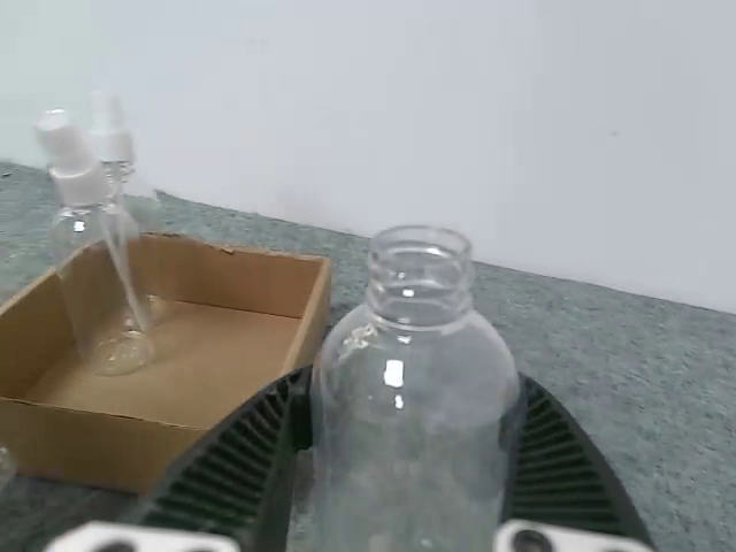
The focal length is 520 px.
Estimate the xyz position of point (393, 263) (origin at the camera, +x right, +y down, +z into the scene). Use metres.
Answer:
(0.003, -0.003, 0.109)

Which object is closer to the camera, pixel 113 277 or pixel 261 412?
pixel 261 412

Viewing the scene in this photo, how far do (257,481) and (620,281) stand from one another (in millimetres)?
426

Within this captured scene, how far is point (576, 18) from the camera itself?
0.361 m

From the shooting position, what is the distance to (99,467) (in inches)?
9.13

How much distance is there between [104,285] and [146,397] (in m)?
0.067

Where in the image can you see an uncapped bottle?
(416, 346)

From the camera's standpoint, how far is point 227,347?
0.335 m

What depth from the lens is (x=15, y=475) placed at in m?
0.242

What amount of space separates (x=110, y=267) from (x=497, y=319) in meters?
0.263

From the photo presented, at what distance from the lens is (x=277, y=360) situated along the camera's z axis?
33.0 centimetres

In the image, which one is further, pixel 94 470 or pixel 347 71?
pixel 347 71

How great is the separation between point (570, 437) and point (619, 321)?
0.345 metres

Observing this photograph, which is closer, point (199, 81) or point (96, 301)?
point (96, 301)

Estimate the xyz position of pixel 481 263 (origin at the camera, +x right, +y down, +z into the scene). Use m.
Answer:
(0.092, -0.012, 0.466)

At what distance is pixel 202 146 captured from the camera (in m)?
0.488

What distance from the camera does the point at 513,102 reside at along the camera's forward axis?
40.1 cm

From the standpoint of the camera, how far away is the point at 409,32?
1.302 feet
